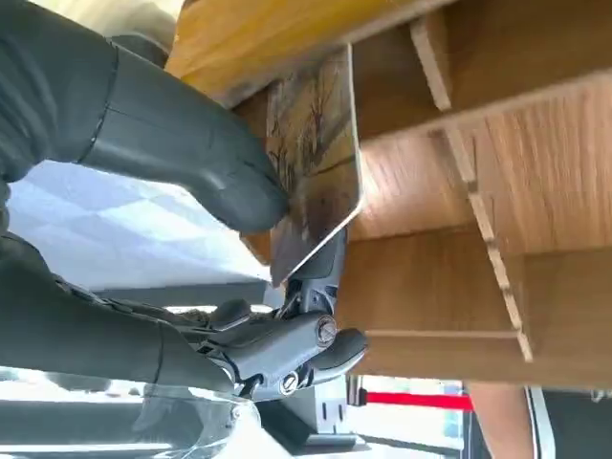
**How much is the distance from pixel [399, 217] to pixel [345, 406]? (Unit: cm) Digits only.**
128.9

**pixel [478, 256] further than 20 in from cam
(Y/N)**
N

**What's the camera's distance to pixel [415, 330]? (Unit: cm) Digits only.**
21.3

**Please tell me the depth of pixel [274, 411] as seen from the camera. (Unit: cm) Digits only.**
124.6

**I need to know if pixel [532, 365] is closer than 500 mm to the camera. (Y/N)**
Y

